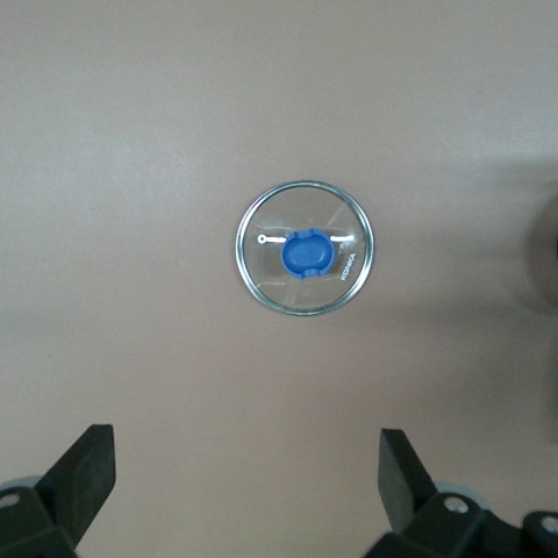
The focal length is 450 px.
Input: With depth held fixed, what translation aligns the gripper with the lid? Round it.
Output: 0.04 meters to the right, then 0.08 meters up
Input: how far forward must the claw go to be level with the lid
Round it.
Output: 0.37 meters
